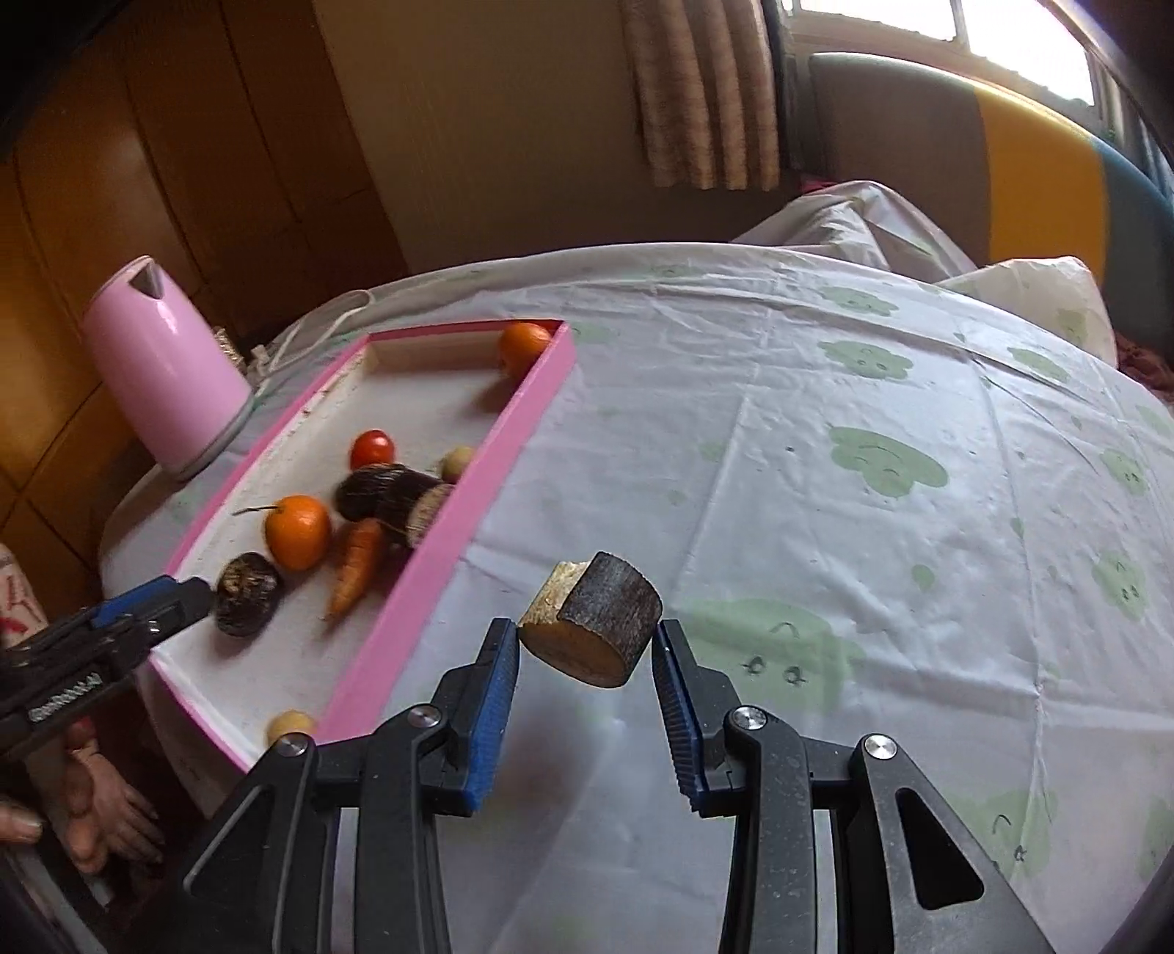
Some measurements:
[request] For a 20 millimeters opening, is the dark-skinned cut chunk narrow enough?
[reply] No
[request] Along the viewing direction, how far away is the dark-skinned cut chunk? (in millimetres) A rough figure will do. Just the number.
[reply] 103
